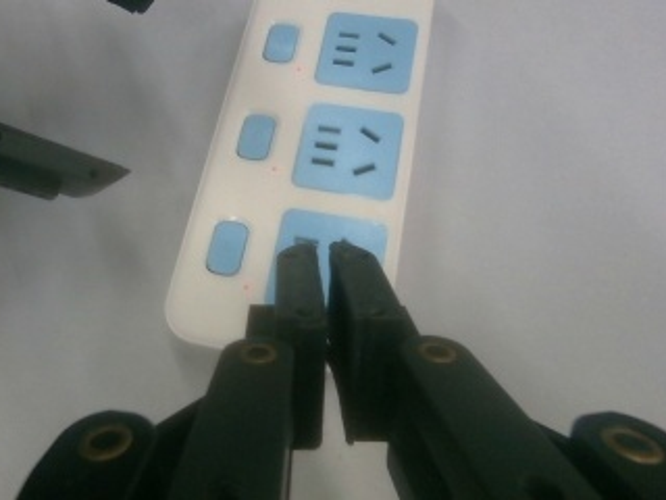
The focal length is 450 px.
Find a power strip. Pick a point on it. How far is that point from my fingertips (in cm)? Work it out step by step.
Where the fingertips would meet: at (317, 284), depth ~ 11.2 cm
Power strip: at (311, 151), depth ~ 15.6 cm
Ahead = object depth - fingertip depth = 15.6 - 11.2 = 4.4 cm
Right of the fingertips ~ 0.1 cm
Down from the fingertips ~ -4.3 cm
Total distance = sqrt(ahead**2 + right**2 + down**2) = sqrt(4.4**2 + 0.1**2 + (-4.3)**2) = 6.2 cm
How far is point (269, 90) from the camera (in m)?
0.17
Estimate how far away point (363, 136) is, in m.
0.16
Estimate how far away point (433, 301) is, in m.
0.17
